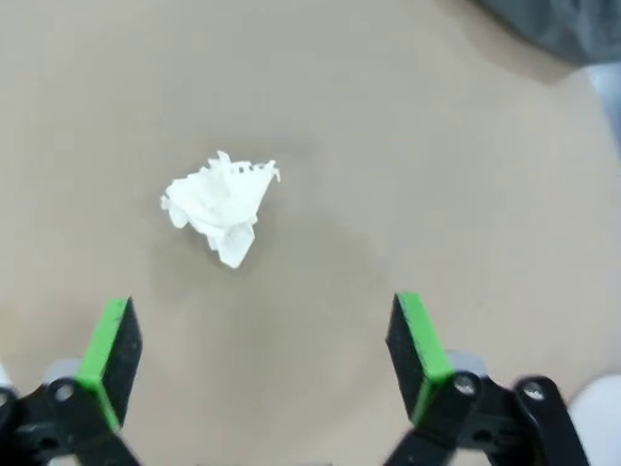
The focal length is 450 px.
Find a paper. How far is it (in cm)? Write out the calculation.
Location: (217, 200)
Edge pixels: (187, 175), (256, 216)
Span in pixels = sqrt((256 - 187)**2 + (216 - 175)**2) = 80 px
True span ~ 5.5 cm
Distance from the camera = focal length * true span / span in pixels = 450 * 5.5 / 80 = 30.9 cm
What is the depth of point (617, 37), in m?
0.28
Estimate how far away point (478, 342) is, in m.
0.33
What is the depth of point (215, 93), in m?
0.33
